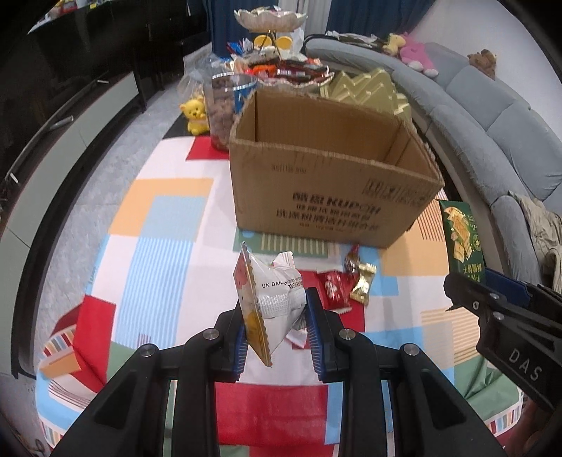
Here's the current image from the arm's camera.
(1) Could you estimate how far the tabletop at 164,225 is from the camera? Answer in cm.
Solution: 31.1 cm
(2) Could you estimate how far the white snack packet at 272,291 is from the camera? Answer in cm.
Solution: 8.8 cm
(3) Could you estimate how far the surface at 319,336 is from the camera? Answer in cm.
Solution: 7.5 cm
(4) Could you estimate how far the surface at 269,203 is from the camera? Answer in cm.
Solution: 24.7 cm
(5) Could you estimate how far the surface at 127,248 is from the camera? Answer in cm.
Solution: 28.6 cm
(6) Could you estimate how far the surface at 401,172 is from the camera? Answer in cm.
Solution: 17.9 cm
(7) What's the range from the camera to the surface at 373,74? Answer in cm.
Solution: 29.5 cm
